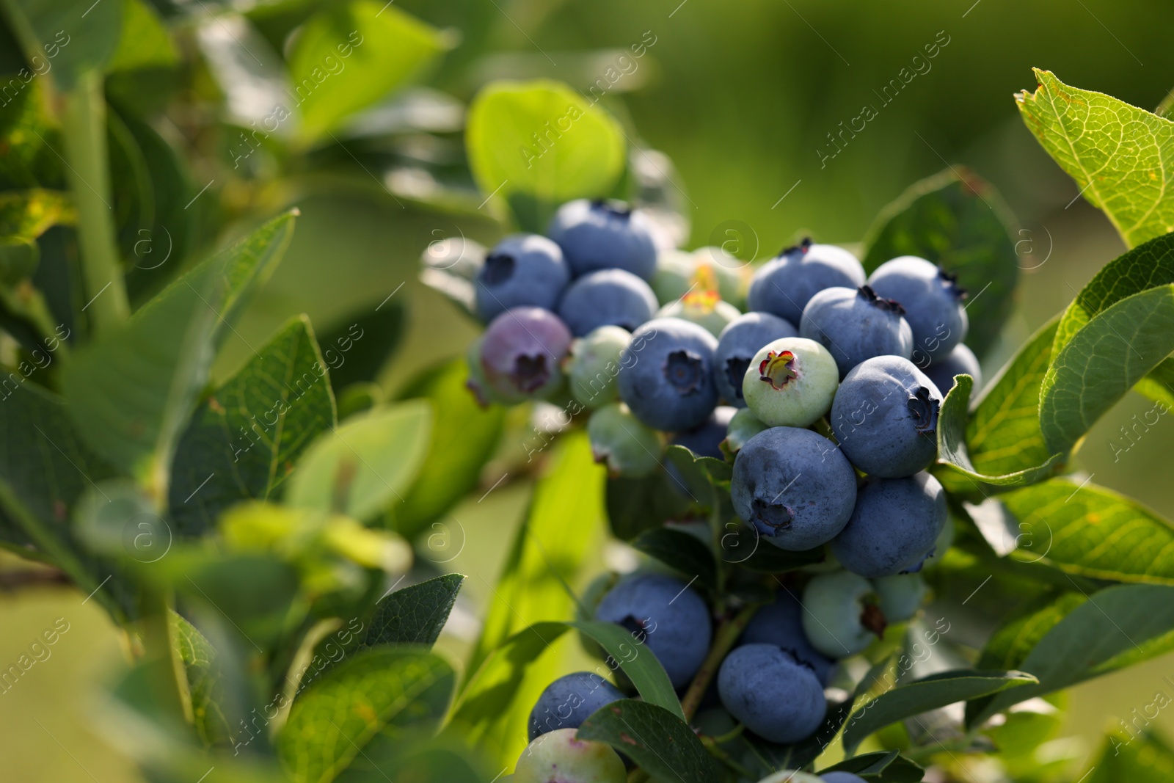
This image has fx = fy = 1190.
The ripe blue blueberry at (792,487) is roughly 1.6 cm across.
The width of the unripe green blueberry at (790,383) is 1.2 cm.
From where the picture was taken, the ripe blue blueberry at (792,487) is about 15.1 cm away.
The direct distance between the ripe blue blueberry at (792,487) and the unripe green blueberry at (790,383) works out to 1.4 cm.
